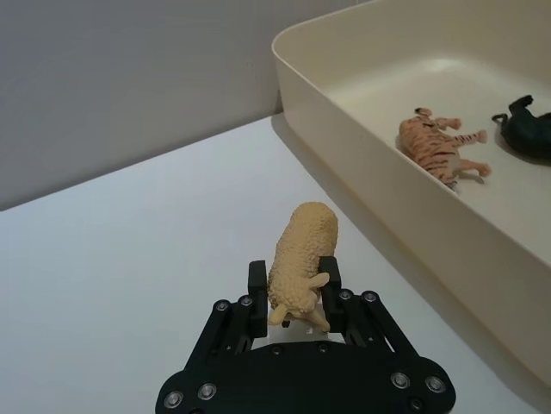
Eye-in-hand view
Give the depth of the spot at pixel (338, 66) relative to the camera. (in mm) A rough figure will do.
Answer:
331 mm
Between the spot at pixel (59, 94) and the spot at pixel (372, 116), how much farther out is the latter? (in mm) A rough figure will do.
Answer:
79 mm
camera to the spot at pixel (181, 293) distance pls
(in mm) A rough figure will do.
Answer:
214 mm
How far apart, point to point, are the spot at pixel (461, 185) and the spot at pixel (59, 94)? (in mm) A rough figure will do.
Answer:
303 mm
Report the depth value at the spot at pixel (461, 185). (in mm) A rough figure will do.
Answer:
253 mm
